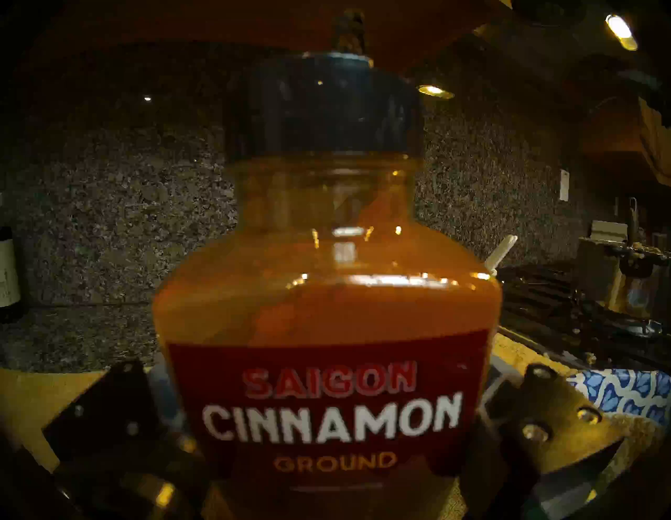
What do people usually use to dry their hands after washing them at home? A towel
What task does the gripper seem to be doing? Holding or picking up a spice jar
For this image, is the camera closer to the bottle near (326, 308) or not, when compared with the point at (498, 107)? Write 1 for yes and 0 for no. 1
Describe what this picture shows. A glass jar with a dark lid and a red label stands close to the camera between dark gripper jaws, in a dim kitchen with a speckled stone wall and a stove with a pot on the right.
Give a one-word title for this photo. Cinnamon
